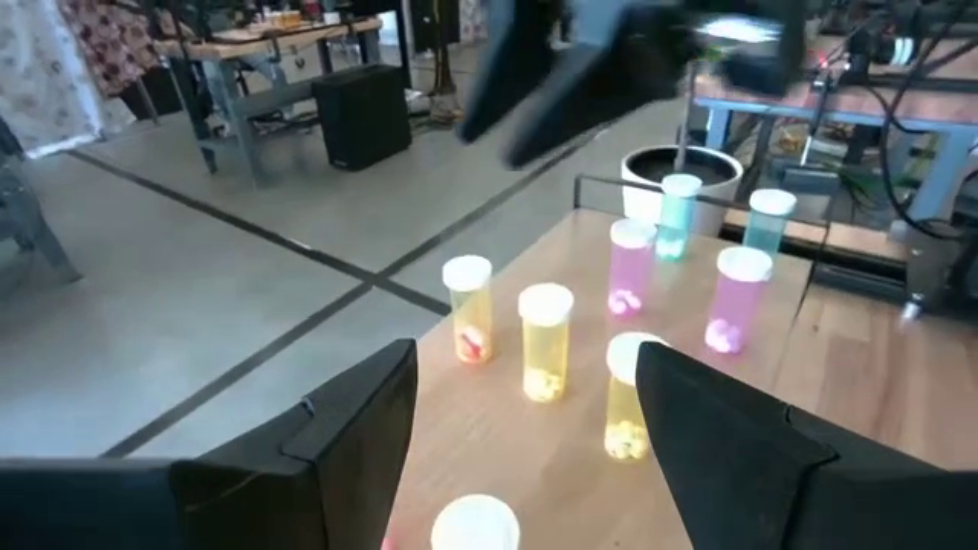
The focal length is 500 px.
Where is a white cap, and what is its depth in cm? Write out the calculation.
Location: (476, 523)
Endpoints: (434, 521), (517, 521)
Size in the image = 517 − 434 = 83 px
Real size ≈ 2.5 cm
Distance = focal length × real size ÷ size in the image = 500 × 2.5 ÷ 83 = 15.1 cm
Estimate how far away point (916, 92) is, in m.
1.31
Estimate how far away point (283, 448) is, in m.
0.06
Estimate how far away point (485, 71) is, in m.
0.24
